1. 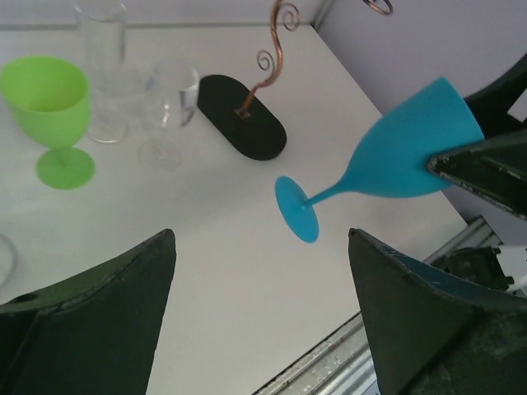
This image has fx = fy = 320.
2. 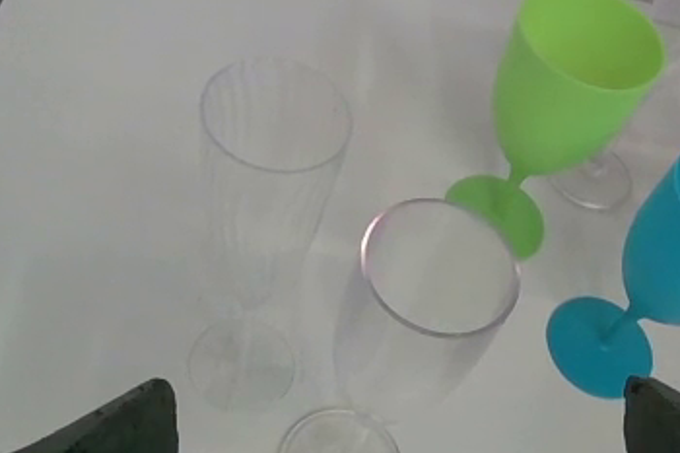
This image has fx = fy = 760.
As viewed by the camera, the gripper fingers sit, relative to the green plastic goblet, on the left.
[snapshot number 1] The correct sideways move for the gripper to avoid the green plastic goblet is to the right.
